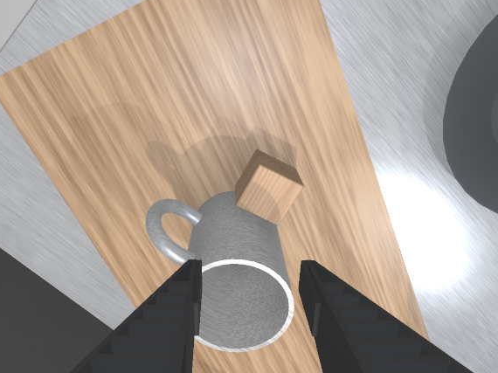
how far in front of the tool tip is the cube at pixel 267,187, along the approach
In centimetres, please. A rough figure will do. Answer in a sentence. Looking down the gripper's axis, the fingertips are behind the cube at pixel 267,187 by 12 cm.
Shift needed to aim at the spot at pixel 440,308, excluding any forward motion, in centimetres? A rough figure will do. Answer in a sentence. To point right at the spot at pixel 440,308, I need to shift 18 cm to the right and 15 cm down.
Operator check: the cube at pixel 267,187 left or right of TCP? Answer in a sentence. Relative to the gripper, the cube at pixel 267,187 is on the right.
